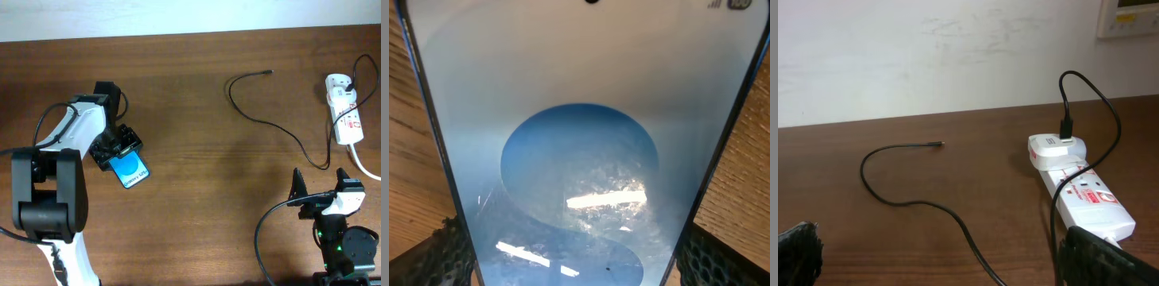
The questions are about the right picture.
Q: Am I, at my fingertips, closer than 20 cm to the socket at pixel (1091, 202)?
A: No.
